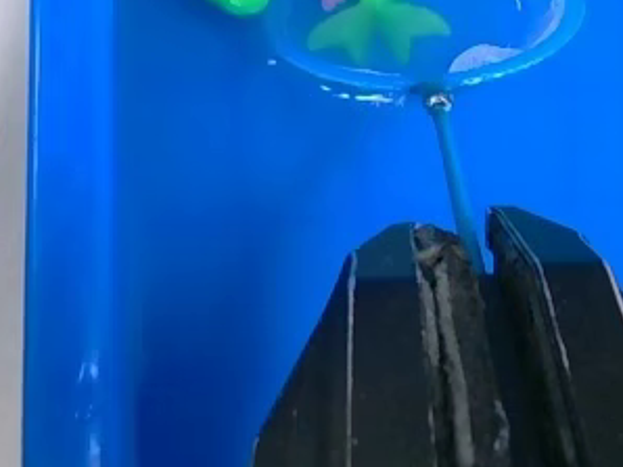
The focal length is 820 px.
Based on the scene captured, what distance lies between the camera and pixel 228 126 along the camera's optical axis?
189 mm

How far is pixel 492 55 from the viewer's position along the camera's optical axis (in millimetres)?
168

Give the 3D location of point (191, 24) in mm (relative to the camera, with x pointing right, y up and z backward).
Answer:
(-28, 49, -194)

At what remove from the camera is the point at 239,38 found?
0.194 meters

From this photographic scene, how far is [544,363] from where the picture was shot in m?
0.066

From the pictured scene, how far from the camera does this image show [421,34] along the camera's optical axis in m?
0.178

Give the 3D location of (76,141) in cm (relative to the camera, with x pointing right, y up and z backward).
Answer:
(-3.1, 1.3, -11.5)

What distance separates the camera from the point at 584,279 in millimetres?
72

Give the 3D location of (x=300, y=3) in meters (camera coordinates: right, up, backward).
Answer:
(-0.002, 0.053, -0.188)

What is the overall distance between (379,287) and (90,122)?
0.192 feet

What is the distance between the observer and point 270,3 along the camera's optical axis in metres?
0.191

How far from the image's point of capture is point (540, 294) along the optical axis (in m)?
0.071

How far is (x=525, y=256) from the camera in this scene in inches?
2.99
